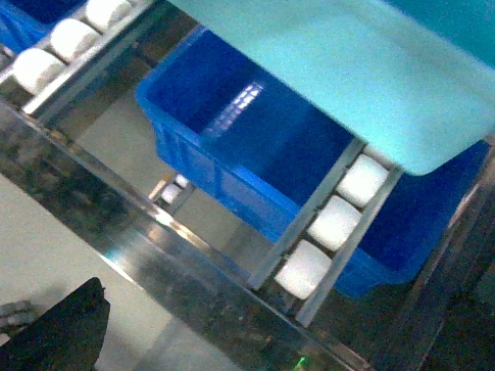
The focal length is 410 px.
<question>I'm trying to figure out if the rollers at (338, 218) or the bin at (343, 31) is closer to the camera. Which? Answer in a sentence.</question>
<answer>The bin is in front.</answer>
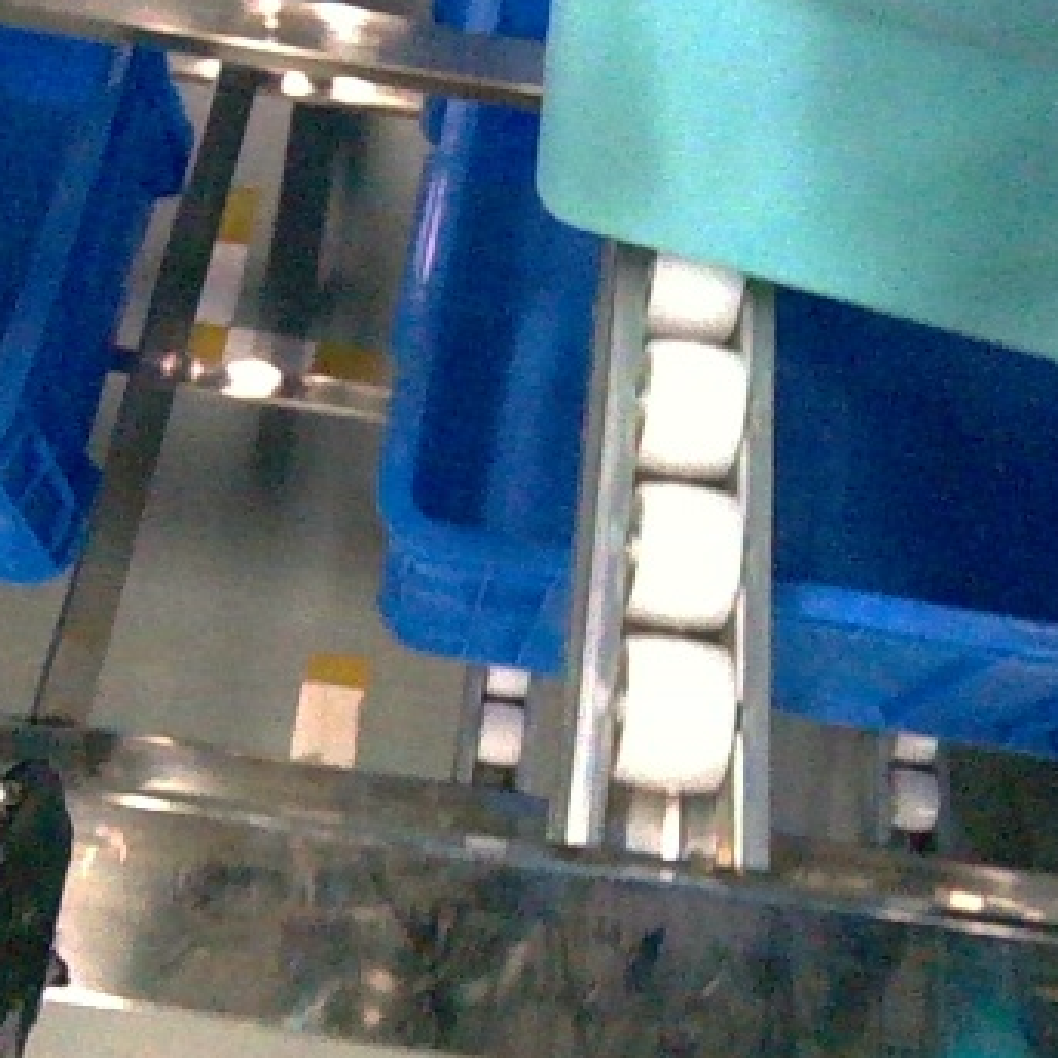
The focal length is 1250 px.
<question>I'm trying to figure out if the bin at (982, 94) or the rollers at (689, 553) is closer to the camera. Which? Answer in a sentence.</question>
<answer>The bin is in front.</answer>
